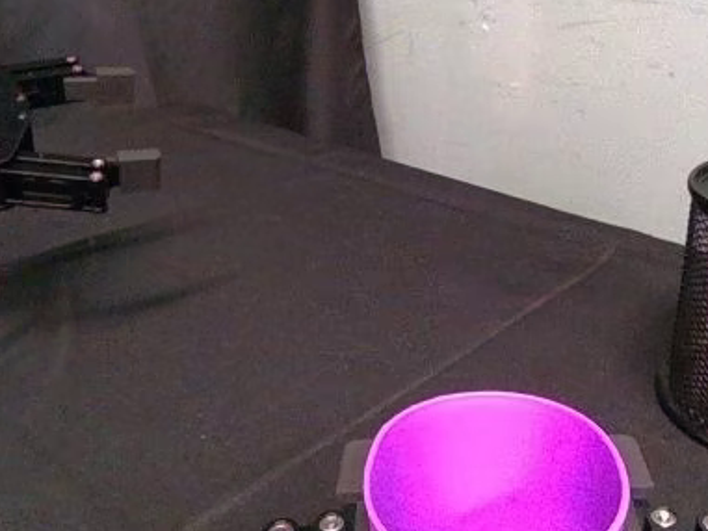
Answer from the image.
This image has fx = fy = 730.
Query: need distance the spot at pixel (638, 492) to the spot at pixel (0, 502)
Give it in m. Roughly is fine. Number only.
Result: 0.23
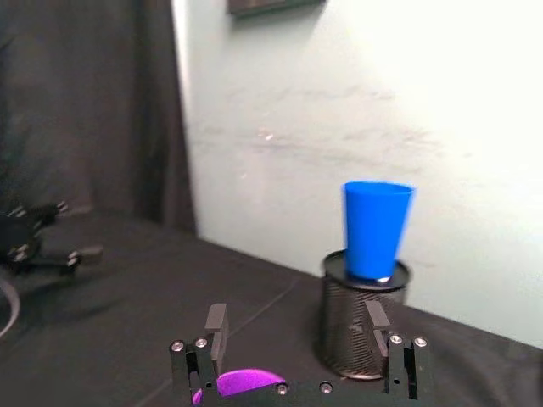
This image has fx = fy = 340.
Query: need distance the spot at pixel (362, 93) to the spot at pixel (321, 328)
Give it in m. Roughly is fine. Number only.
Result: 0.52
